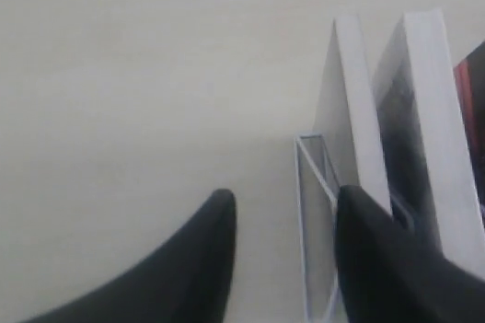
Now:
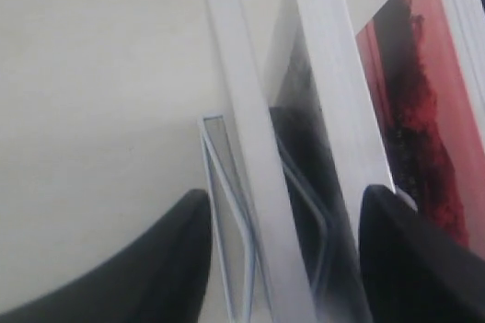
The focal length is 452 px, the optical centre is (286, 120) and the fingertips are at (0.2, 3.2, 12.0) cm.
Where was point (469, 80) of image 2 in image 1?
out of view
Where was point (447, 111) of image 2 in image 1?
out of view
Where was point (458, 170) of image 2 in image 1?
out of view
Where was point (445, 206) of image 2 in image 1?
out of view
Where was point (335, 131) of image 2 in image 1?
[430, 145]
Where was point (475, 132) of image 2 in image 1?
out of view
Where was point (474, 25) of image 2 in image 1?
out of view
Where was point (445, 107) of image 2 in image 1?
out of view
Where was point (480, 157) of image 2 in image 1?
out of view
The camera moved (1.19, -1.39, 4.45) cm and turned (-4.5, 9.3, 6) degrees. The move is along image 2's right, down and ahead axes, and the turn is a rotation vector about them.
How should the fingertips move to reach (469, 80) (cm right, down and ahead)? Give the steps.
Same point in image 1: out of view, so can't triangulate
Estimated depth ≈ 17.0 cm
Right of the camera = (x − centre x) × depth ÷ focal length = (469 − 286) × 17.0 ÷ 452 = 6.9 cm
Down from the camera = (y − centre y) × depth ÷ focal length = (80 − 120) × 17.0 ÷ 452 = -1.5 cm
Offset = (right, down, depth) − fingertips = (6.9, -1.5, 17.0) − (0.2, 3.2, 12.0) = (6.7, -4.7, 5.0) cm
Would closing now pinch that exact spot? no
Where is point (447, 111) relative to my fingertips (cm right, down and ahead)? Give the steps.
Same point in image 1: out of view, so can't triangulate
Estimated depth ≈ 18.3 cm
Right of the camera = (x − centre x) × depth ÷ focal length = (447 − 286) × 18.3 ÷ 452 = 6.5 cm
Down from the camera = (y − centre y) × depth ÷ focal length = (111 − 120) × 18.3 ÷ 452 = -0.4 cm
Offset = (right, down, depth) − fingertips = (6.5, -0.4, 18.3) − (0.2, 3.2, 12.0) = (6.3, -3.6, 6.3) cm
Would closing now pinch that exact spot? no
